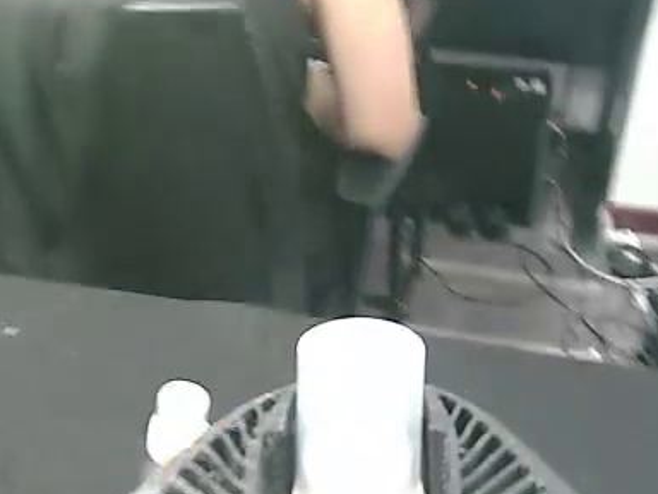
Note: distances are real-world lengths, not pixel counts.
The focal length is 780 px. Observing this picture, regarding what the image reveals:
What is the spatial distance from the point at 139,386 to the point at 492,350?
0.238 meters

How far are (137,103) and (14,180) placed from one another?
0.458 ft

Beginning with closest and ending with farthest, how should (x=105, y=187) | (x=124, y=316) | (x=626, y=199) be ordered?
(x=124, y=316) < (x=105, y=187) < (x=626, y=199)

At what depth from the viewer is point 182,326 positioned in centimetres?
56.5

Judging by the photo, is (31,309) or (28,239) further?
(28,239)

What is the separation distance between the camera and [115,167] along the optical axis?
0.723m

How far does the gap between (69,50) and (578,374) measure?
18.76 inches

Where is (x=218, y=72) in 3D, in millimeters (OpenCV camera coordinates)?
(-93, -148, 679)

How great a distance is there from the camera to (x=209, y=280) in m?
0.795

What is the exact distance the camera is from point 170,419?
0.356 meters

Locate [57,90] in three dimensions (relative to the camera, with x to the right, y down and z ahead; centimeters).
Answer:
(-22.5, -13.0, 68.2)

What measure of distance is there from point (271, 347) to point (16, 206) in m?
0.337

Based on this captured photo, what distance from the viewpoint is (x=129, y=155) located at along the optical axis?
71.7 centimetres

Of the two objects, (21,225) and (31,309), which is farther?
(21,225)

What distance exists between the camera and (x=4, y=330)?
1.903 feet

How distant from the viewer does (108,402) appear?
0.516 meters

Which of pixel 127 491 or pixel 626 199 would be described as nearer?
pixel 127 491

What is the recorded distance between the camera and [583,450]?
459 millimetres

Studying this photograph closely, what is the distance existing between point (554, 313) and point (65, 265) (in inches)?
44.52

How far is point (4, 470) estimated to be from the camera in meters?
0.482

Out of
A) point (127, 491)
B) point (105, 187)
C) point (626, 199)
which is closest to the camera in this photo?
point (127, 491)

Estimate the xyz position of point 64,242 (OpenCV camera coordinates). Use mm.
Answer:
(-249, -3, 765)

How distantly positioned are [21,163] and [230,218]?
0.187 m
